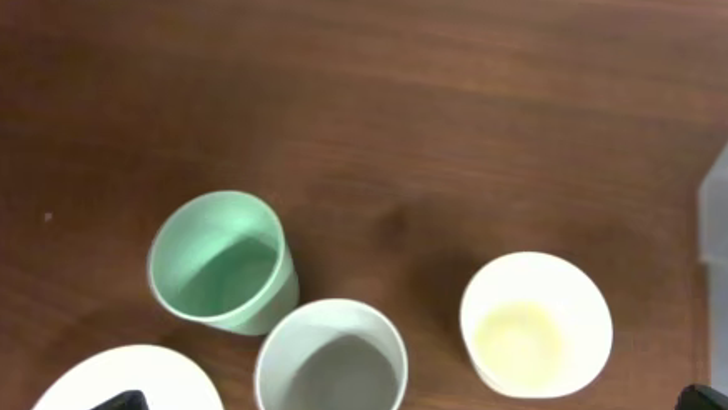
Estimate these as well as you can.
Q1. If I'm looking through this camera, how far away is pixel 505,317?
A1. 34.9 cm

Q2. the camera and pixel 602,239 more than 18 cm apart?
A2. yes

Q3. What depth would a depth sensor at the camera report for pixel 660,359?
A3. 33.3 cm

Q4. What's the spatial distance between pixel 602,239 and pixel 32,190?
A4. 44.8 cm

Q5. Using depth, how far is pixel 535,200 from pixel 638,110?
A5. 12.3 cm

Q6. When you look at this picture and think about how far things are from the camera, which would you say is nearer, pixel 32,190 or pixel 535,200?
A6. pixel 535,200

